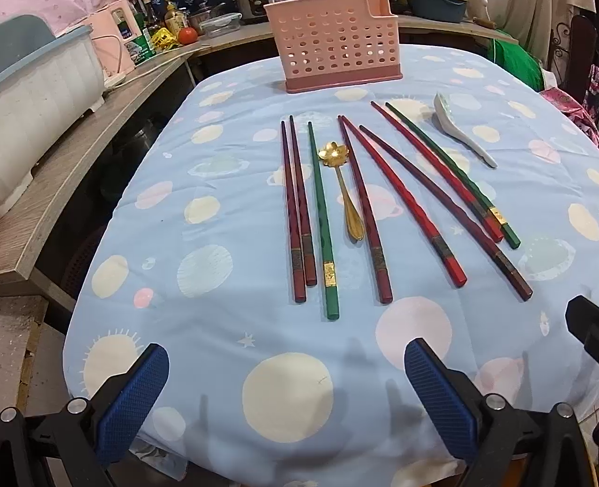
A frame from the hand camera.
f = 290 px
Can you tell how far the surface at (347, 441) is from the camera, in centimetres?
12.3
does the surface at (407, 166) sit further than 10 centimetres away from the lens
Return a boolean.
True
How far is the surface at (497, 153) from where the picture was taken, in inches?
9.4
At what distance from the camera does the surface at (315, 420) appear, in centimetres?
13.3
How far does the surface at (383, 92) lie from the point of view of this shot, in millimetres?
344
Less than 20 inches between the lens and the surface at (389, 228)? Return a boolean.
True
